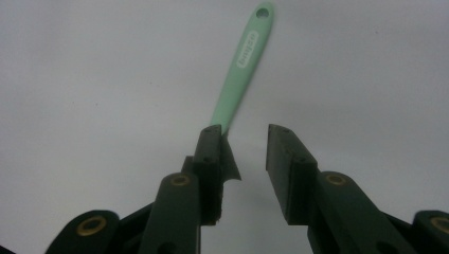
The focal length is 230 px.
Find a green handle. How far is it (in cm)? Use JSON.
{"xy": [256, 33], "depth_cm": 14.8}
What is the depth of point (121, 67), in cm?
17.6
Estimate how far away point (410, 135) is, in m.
0.133
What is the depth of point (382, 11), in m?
0.137
